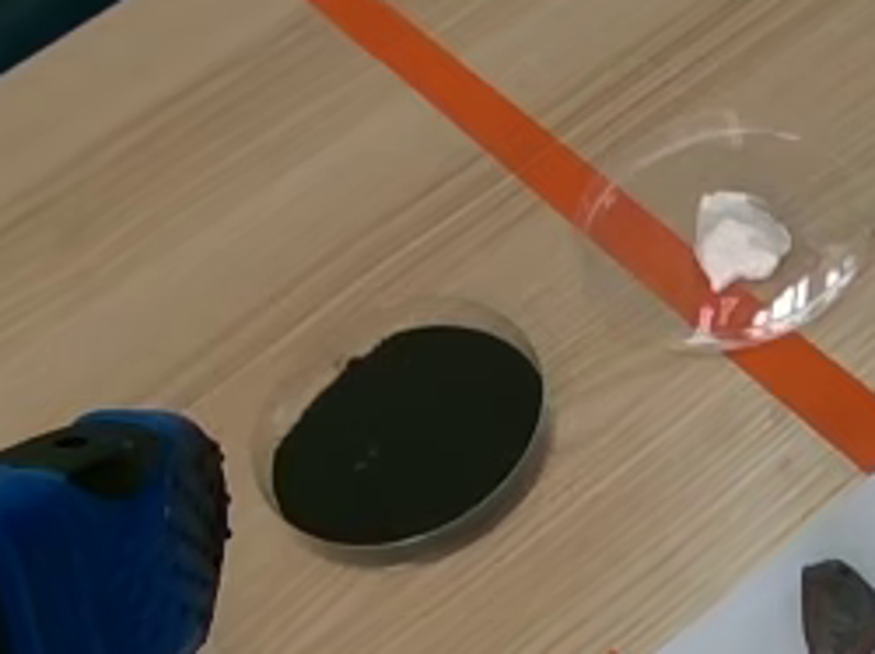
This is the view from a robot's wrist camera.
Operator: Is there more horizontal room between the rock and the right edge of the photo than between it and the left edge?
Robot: No
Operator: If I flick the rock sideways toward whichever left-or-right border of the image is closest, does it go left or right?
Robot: Right
